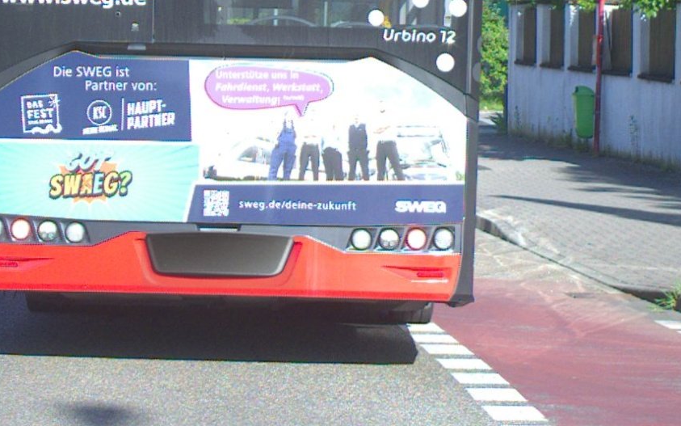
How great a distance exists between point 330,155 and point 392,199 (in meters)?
0.36

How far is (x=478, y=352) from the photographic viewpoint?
1554 cm

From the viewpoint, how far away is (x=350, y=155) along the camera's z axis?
1328 centimetres

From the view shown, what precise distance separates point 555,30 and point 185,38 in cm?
3320

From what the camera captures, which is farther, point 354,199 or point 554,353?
point 554,353

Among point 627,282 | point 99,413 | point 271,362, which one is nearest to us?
point 99,413

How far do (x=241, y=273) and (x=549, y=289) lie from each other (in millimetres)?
6802

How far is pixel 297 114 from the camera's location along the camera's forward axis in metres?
13.3

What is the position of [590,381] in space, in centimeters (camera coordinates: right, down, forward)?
(128, 86, 1421)

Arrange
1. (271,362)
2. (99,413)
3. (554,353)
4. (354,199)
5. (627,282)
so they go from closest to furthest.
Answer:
(99,413)
(354,199)
(271,362)
(554,353)
(627,282)

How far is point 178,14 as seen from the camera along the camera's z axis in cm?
1320

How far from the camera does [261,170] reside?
1324 centimetres

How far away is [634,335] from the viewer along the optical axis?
16.8 meters

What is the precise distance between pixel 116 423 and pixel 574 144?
30.3 m

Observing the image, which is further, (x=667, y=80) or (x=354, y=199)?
(x=667, y=80)

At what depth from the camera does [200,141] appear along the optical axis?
13.3m

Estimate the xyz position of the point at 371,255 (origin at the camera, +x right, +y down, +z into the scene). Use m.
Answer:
(0.15, 0.20, 13.32)

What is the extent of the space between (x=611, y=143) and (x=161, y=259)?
2782 cm

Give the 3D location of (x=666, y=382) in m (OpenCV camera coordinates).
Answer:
(1.67, 0.86, 14.30)

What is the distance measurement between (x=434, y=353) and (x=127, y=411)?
3.25 m

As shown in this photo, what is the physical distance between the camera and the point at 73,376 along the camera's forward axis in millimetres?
13789

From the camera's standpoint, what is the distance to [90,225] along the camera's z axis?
43.6 feet
